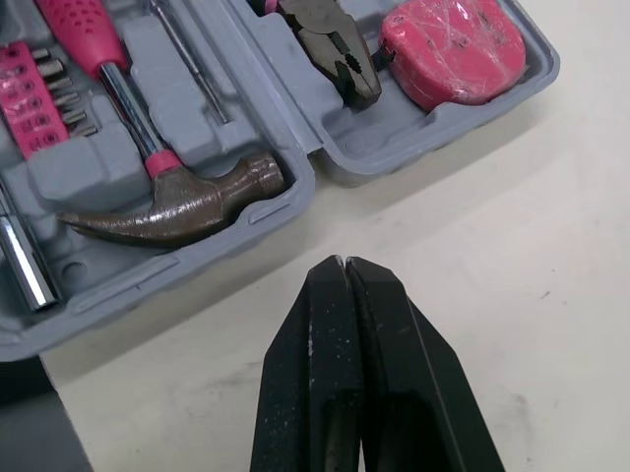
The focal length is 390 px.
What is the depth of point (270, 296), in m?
0.151
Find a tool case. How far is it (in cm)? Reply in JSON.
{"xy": [287, 112], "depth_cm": 14.8}
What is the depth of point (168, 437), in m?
0.133
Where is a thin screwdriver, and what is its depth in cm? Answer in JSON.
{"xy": [200, 76], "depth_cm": 15.1}
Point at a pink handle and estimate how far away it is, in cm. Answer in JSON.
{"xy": [82, 25], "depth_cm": 14.8}
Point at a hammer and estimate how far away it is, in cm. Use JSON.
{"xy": [193, 206], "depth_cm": 13.3}
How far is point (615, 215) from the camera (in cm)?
18.5
